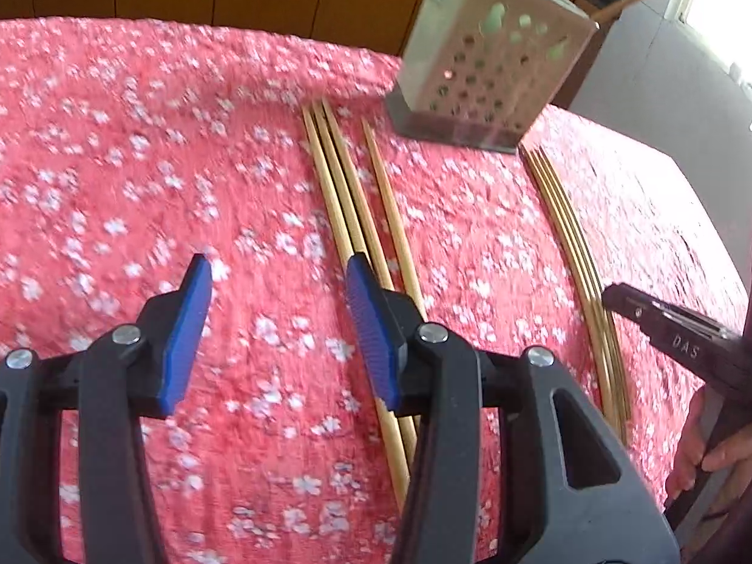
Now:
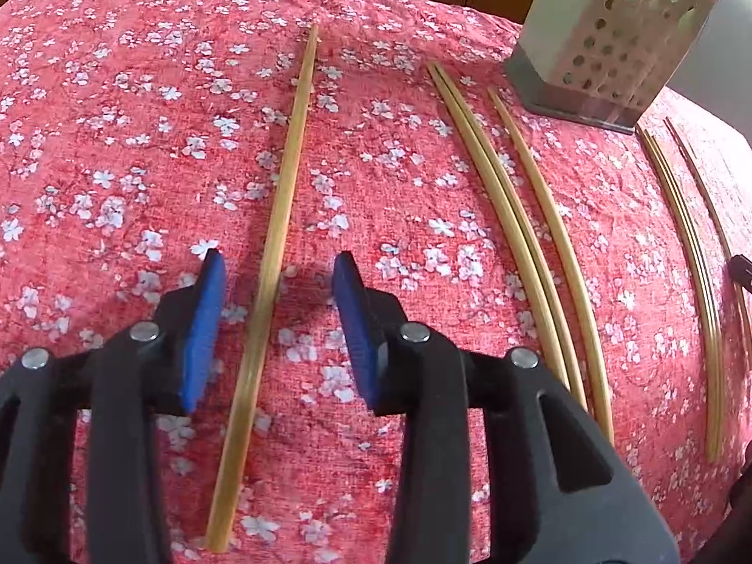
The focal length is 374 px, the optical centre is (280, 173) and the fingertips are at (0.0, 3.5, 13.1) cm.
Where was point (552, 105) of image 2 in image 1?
[422, 130]
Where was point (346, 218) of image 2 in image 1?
[216, 210]
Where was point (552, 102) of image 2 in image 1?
[420, 127]
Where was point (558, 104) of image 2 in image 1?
[428, 129]
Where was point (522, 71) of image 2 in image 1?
[396, 102]
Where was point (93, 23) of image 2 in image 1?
[46, 55]
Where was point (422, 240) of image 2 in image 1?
[275, 227]
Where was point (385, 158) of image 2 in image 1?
[255, 169]
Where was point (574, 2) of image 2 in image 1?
[434, 40]
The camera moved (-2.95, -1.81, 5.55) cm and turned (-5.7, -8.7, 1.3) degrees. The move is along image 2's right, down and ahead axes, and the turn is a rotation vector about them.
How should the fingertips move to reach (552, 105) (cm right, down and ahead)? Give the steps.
In image 1: (422, 130)
Lens distortion: too large to triangulate
Depth by eye ≈ 19.5 cm
Right of the camera ≈ 17.9 cm
Down from the camera ≈ -4.5 cm
Offset = (right, down, depth) - fingertips = (17.9, -4.5, 19.5) - (0.0, 3.5, 13.1) = (17.9, -8.0, 6.4) cm
Would the fingertips close on that exact spot? no
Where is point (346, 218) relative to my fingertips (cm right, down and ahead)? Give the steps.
In image 1: (216, 210)
Lens distortion: small
With the camera's turn undone = (216, 210) rotated by (5.7, 8.7, -1.3) degrees = (274, 173)
Shift in x = 274 - 346 = -72 px
Pixels from centre = 274 - 280 = -6 px
Depth = (focal length * move right - pixels from centre * move ahead) / shift = (374 * (-2.95) - (-6) * 5.55) / (-72) = (-1103.3 - (-33.3)) / (-72) = -1070 / (-72) = 14.9 cm
Right of the camera = (x - centre x) * depth / focal length = (346 - 280) * 14.9 / 374 = 2.6 cm
Down from the camera = (y - centre y) * depth / focal length = (218 - 173) * 14.9 / 374 = 1.8 cm
Offset = (right, down, depth) - fingertips = (2.6, 1.8, 14.9) - (0.0, 3.5, 13.1) = (2.6, -1.7, 1.8) cm
Would the fingertips close on that exact spot? no
